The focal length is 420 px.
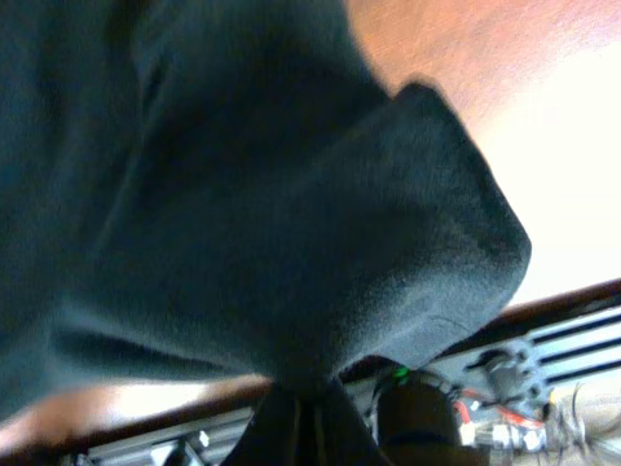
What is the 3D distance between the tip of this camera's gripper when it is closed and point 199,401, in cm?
36.5

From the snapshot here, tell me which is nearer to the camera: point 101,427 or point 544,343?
point 544,343

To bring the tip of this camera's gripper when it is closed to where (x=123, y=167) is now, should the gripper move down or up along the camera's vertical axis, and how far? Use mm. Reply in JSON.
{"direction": "up", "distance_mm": 78}

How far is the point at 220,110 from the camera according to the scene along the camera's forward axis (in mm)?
261

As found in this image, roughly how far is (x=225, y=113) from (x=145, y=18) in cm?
7.6

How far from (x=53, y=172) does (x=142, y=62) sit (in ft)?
0.32

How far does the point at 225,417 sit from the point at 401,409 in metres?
0.17

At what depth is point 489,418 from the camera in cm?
33.8

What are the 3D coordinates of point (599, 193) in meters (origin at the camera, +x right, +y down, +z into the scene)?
(0.204, -0.028, 0.295)

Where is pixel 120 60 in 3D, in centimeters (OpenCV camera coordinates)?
(-12.1, -11.1, 26.6)

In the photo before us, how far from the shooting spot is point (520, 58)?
27.2 centimetres

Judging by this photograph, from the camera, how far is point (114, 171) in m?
0.28

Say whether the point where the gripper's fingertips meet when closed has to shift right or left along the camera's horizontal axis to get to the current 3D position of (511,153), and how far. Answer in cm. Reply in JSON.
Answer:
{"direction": "right", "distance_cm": 14.2}

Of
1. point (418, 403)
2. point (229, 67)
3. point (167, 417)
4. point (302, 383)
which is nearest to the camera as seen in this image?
point (302, 383)

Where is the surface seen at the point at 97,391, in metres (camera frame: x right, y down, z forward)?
(-0.221, 0.165, 0.431)

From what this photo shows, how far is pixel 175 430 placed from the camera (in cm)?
41.4

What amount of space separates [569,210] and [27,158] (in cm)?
38.3

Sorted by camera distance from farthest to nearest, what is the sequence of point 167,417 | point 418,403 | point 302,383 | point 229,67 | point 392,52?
1. point 167,417
2. point 418,403
3. point 392,52
4. point 229,67
5. point 302,383

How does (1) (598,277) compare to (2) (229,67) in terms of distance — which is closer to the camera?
(2) (229,67)

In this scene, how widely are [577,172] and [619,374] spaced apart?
0.538 feet

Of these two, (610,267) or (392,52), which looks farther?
(610,267)

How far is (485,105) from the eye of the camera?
28.5 centimetres

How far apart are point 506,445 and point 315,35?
14.31 inches

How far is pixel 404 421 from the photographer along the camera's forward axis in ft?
1.00

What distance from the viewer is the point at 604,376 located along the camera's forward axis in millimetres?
327

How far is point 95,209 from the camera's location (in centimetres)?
27.7

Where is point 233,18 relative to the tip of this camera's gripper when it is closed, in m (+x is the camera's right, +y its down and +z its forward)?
(-0.045, -0.164, 0.156)
